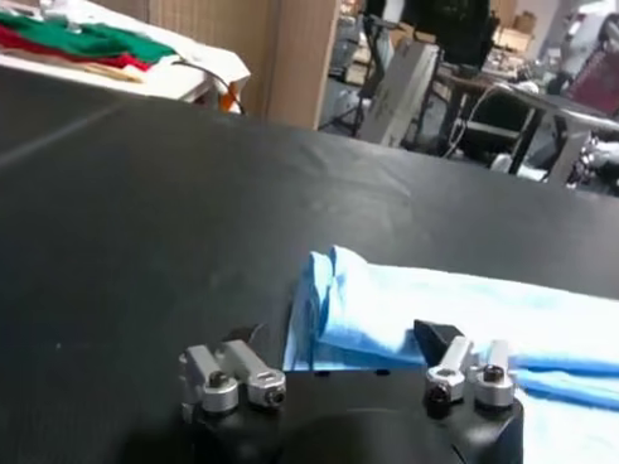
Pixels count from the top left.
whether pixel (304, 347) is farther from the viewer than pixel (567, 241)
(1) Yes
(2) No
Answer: (2) No
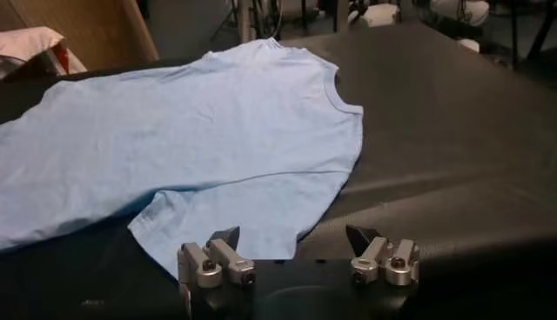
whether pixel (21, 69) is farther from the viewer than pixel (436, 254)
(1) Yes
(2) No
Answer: (1) Yes
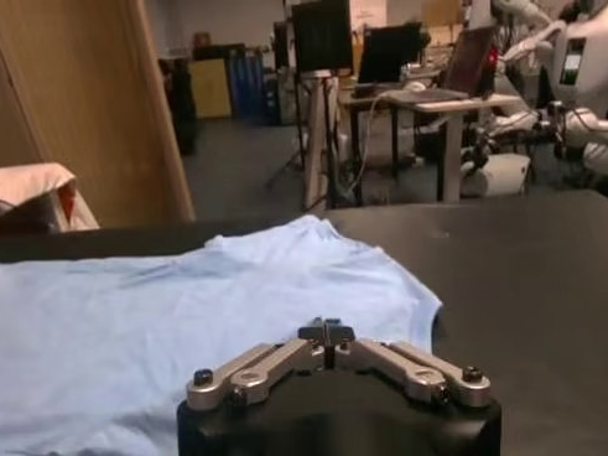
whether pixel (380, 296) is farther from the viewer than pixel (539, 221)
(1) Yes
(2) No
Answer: (2) No
